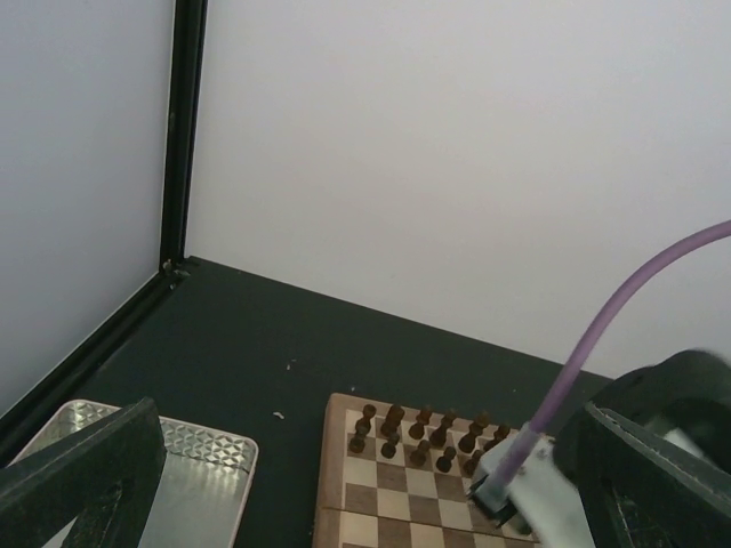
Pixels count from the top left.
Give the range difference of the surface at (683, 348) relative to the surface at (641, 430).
Around 67.3 centimeters
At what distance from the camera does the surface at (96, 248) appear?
Around 53.6 centimeters
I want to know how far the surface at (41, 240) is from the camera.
Around 43.6 centimeters
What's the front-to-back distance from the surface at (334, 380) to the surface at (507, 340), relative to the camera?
Around 20.9 centimeters
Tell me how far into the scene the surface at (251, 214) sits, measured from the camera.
Around 70.7 centimeters
